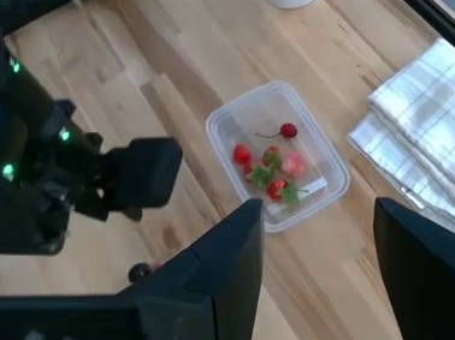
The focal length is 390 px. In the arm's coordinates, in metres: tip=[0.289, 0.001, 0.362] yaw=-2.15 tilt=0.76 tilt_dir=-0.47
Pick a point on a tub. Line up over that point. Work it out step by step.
Tub: pixel (278, 155)
Going straight down, the gripper lands at: (327, 289)
Offset right in the picture ~ -0.059 m
Offset up in the picture ~ 0.165 m
Picture right, in the arm's axes = (cos(yaw), sin(yaw)) = (cos(-2.15), sin(-2.15)) = (-0.547, -0.837)
Picture up, in the arm's axes = (-sin(yaw), cos(yaw)) = (0.837, -0.547)
Move = offset right * picture right + offset up * picture up = -0.059 * (-0.547, -0.837) + 0.165 * (0.837, -0.547) = (0.170, -0.041) m
Target = tip + move = (0.289, 0.001) + (0.170, -0.041) = (0.459, -0.040) m
Length of the move = sqrt(0.170**2 + (-0.041)**2) = 0.175 m
Lined up before moving (within 0.02 m)? 0.175 >= 0.02, so no
